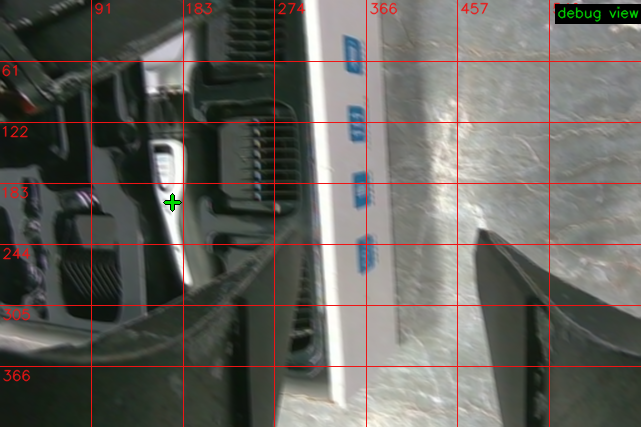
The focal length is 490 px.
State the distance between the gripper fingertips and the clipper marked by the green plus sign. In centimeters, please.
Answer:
Around 14.4 cm to the clipper marked by the green plus sign.
